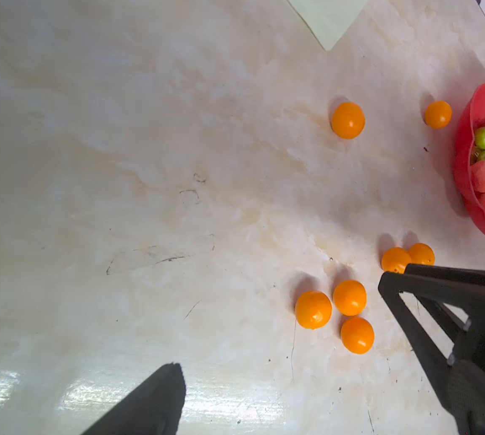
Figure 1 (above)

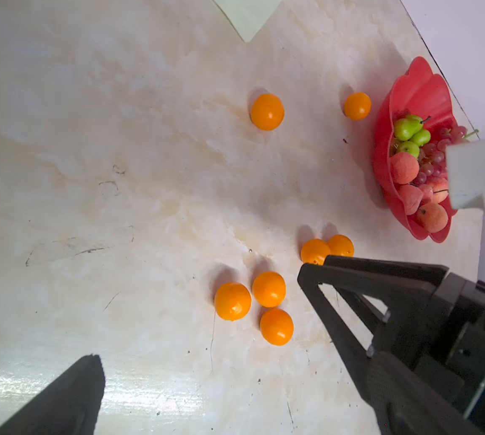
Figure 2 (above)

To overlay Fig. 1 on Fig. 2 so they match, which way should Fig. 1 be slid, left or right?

left

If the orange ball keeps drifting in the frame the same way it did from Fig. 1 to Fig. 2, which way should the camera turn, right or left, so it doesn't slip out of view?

left

